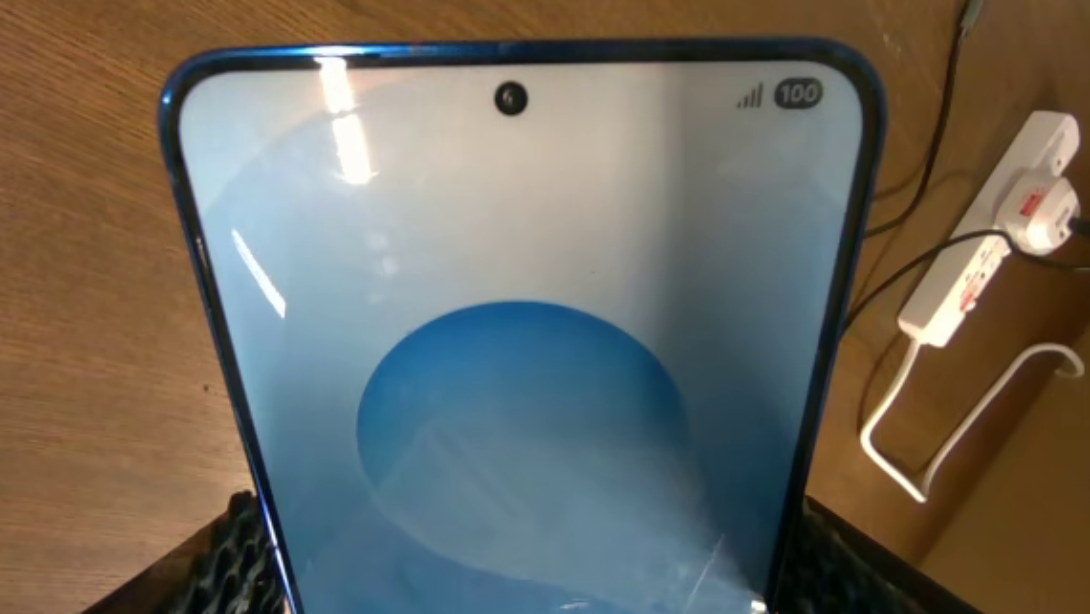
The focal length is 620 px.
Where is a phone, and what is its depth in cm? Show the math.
Pixel: (523, 234)
Edge pixels: (217, 348), (834, 348)
Size in pixels = 834 - 217 = 617 px
Actual size: about 7.7 cm
Distance from the camera = focal length * actual size / size in pixels = 620 * 7.7 / 617 = 7.7 cm
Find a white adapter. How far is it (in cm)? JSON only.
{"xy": [1041, 152], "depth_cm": 49.1}
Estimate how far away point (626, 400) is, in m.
0.08
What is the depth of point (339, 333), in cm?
7.6
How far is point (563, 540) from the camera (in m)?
0.09
